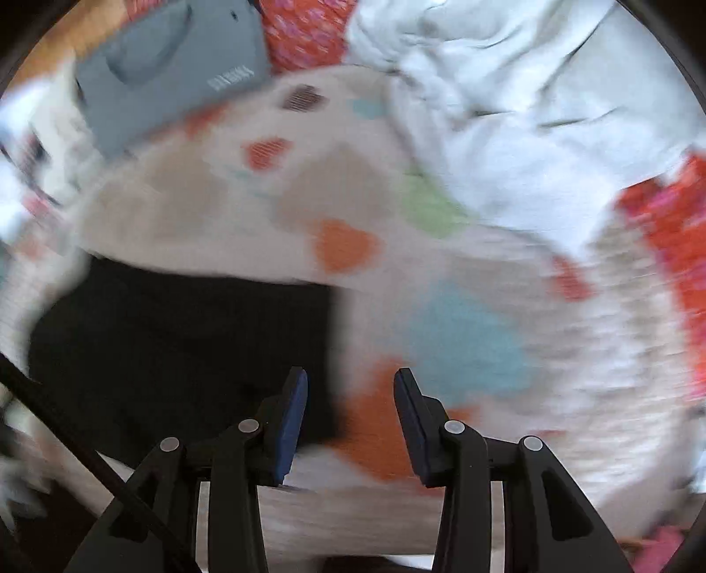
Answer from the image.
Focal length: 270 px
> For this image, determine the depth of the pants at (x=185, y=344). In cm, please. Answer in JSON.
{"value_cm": 19.3}
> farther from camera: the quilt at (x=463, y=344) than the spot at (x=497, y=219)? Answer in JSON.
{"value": false}
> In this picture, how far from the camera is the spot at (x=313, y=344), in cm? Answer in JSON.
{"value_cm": 19.1}
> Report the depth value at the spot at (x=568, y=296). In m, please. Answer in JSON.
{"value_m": 0.190}
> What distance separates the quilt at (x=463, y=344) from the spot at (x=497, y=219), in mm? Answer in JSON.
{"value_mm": 126}
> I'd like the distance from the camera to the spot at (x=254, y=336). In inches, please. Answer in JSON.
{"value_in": 7.7}
